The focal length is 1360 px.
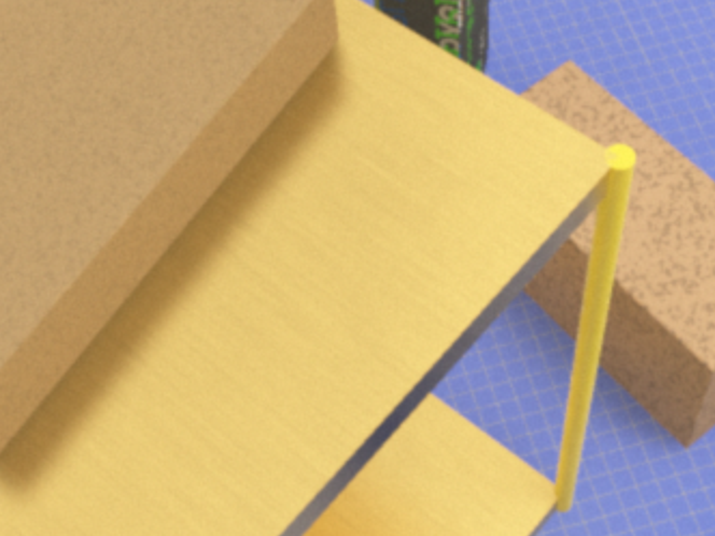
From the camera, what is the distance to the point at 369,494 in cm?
62.1

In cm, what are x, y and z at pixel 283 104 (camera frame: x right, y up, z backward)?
(-2.2, 4.9, -40.7)

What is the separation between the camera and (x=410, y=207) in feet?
1.271

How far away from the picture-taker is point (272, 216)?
15.31 inches

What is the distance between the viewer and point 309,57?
40.7 centimetres

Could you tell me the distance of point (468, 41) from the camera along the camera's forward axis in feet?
2.154

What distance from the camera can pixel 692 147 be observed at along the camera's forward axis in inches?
28.47

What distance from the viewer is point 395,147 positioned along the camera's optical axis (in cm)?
39.8

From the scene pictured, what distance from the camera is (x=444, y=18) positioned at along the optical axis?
0.606m

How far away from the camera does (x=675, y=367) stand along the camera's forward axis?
1.947ft
